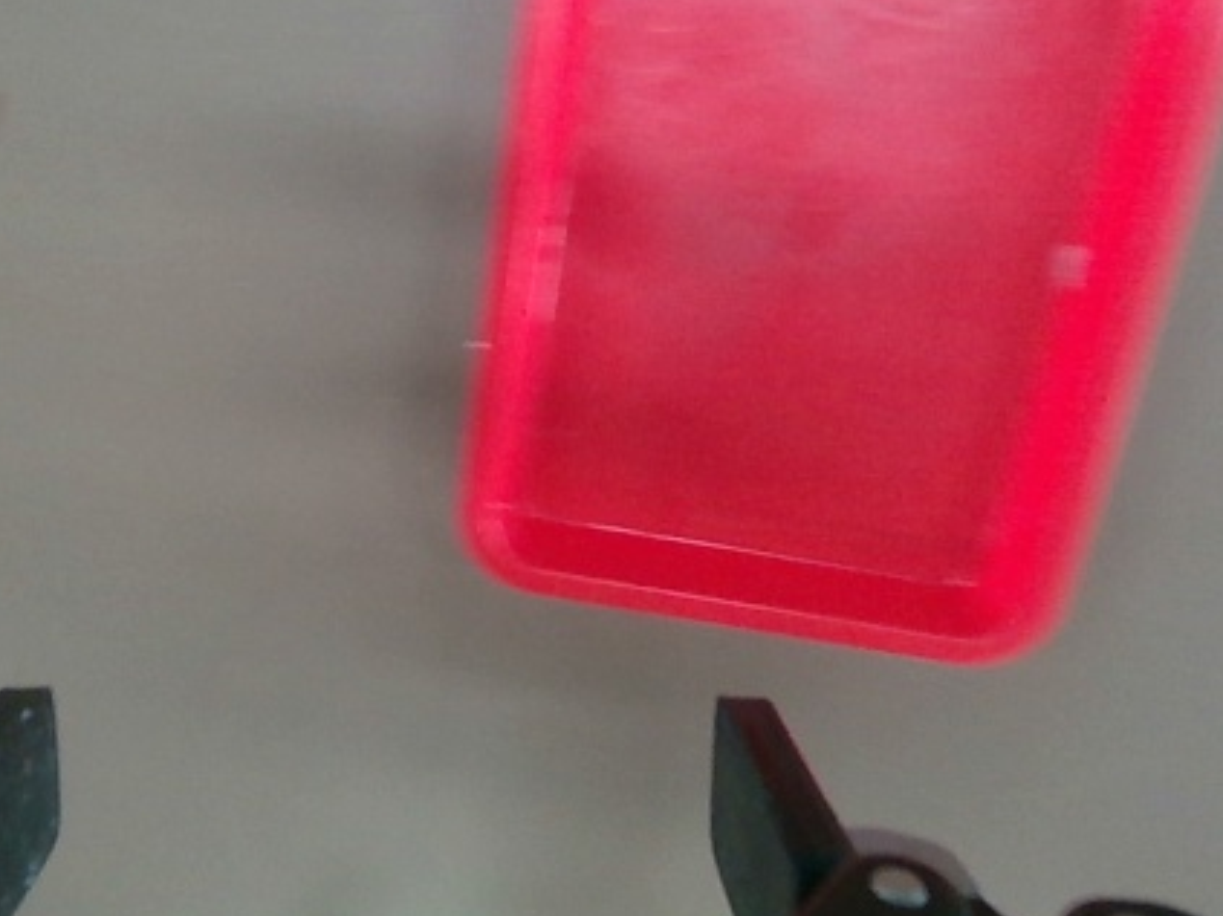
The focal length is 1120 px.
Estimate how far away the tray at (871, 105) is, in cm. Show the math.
Actual size ≈ 26.8 cm
Opposite edges: (503, 198), (1169, 277)
Apparent size = √((1169 - 503)² + (277 - 198)²) = 671 px
Distance from the camera = focal length · actual size / apparent size = 1120 · 26.8 / 671 = 44.7 cm
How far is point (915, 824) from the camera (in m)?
0.554
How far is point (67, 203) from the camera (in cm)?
51.9
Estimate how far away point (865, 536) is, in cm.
51.3
